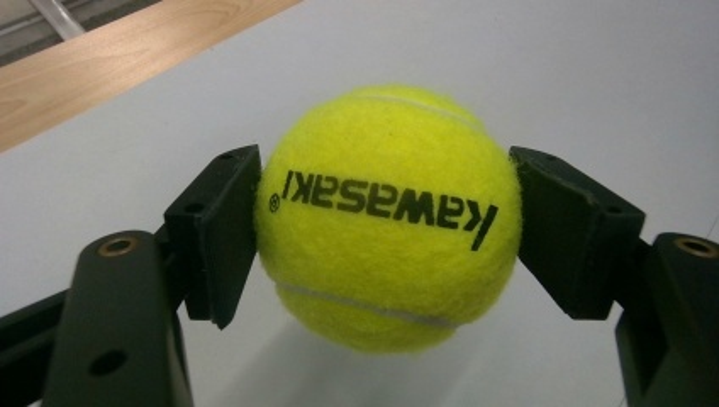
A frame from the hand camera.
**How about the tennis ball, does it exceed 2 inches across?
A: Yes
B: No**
A

